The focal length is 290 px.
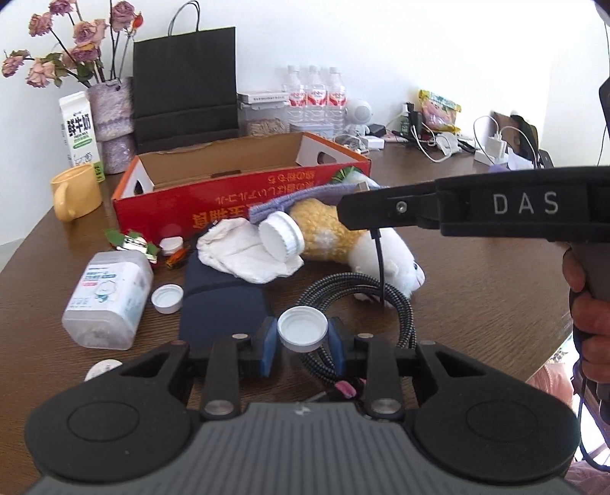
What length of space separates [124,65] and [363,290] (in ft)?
2.53

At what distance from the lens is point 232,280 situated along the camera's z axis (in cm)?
22.1

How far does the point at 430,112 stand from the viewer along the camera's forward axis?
0.82 meters

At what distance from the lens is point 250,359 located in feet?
0.31

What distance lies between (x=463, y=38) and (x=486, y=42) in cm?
16.3

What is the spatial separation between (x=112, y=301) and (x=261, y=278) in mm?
119

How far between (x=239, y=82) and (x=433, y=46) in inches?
27.14

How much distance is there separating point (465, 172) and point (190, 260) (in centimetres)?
65.4

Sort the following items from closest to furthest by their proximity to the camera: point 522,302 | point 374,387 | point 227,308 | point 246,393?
point 374,387
point 246,393
point 227,308
point 522,302

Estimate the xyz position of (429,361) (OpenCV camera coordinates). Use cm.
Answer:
(4.0, 3.4, 7.9)

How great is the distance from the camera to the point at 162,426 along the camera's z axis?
0.05 m

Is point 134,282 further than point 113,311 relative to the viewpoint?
Yes

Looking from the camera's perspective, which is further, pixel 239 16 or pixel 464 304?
pixel 239 16

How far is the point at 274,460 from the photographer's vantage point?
0.142ft

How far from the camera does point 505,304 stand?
0.23 meters

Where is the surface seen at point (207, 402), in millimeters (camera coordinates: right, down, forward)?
(-24, 37, 61)

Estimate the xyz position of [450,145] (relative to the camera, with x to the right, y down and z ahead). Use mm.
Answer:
(443, -328, 729)

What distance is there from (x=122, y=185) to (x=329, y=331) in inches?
12.31

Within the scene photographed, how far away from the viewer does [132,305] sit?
194 mm

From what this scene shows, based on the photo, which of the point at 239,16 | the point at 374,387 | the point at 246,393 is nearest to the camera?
the point at 374,387

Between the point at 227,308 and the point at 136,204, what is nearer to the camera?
the point at 227,308

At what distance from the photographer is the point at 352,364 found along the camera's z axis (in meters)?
0.10

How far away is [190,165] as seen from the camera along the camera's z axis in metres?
0.47
